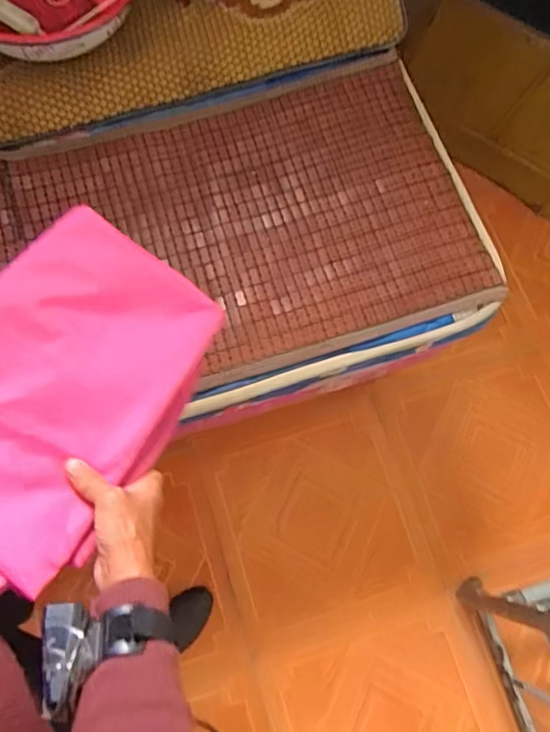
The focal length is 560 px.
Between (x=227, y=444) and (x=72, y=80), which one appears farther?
(x=227, y=444)

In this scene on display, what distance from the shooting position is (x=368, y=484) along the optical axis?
1495 millimetres

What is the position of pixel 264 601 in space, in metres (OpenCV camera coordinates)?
(-0.031, 0.552, 1.378)

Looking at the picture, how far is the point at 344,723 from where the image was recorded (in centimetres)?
134.9

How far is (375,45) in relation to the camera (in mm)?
966

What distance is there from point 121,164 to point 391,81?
49.1 cm

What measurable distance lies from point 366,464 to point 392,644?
412 millimetres

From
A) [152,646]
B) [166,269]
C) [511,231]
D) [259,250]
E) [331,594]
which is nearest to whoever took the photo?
[152,646]

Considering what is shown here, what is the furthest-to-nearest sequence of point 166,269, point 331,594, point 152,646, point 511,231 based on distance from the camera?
1. point 511,231
2. point 331,594
3. point 166,269
4. point 152,646

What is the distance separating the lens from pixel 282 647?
1359mm

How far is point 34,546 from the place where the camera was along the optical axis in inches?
19.71

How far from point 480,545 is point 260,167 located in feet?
3.59

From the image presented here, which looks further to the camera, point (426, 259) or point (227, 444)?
point (227, 444)

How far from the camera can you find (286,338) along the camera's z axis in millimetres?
856

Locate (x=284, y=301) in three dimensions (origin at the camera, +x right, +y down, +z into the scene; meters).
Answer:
(0.012, -0.103, 0.869)

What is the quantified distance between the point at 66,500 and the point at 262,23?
2.861 ft

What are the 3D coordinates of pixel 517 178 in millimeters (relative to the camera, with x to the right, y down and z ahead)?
(689, -545, 1629)

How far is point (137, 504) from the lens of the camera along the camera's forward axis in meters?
0.54

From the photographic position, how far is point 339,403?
1472 millimetres

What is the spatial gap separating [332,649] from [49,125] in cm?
127.9

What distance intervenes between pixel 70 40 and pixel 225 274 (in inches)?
17.99

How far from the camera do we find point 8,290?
54.3cm
